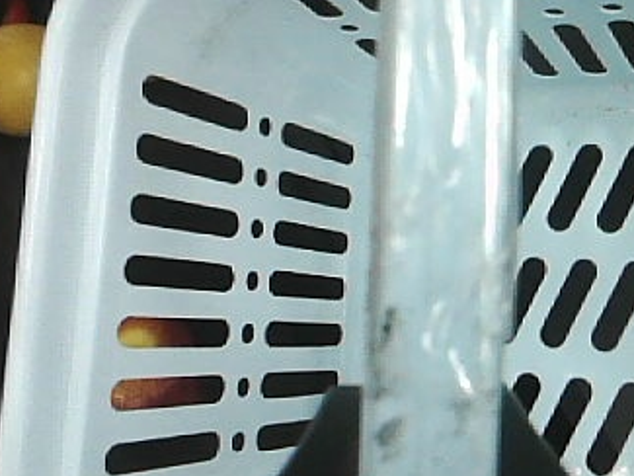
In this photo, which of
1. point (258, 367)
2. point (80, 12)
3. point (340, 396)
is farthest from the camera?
point (258, 367)

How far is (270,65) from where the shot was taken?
0.302 meters

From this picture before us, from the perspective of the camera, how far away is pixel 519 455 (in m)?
0.095

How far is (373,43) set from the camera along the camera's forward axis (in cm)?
32.0

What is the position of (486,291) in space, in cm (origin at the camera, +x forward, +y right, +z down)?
(8.3, 1.5, 0.5)

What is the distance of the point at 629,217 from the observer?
327 millimetres

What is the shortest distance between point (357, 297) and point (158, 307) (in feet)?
0.356

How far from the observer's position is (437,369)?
83 millimetres

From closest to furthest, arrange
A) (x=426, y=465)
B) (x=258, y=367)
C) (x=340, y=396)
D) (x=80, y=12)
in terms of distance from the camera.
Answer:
(x=426, y=465) → (x=340, y=396) → (x=80, y=12) → (x=258, y=367)

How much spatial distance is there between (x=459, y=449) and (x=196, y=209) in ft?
0.719

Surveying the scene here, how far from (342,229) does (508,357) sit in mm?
76

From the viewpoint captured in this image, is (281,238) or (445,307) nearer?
(445,307)

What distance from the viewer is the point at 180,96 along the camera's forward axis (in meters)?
0.284

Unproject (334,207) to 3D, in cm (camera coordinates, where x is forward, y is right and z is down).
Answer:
(34.9, 0.6, -1.1)

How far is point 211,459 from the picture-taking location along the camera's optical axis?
0.963ft

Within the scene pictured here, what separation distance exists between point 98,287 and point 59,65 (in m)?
0.058

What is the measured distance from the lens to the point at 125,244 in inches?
10.45

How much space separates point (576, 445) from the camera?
32.4cm

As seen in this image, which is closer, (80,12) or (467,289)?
(467,289)

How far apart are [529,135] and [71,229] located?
176 mm

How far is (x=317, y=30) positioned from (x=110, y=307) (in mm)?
105

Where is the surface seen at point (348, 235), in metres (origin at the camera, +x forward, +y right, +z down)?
(0.359, 0.011, -0.001)

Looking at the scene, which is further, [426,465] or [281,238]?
[281,238]
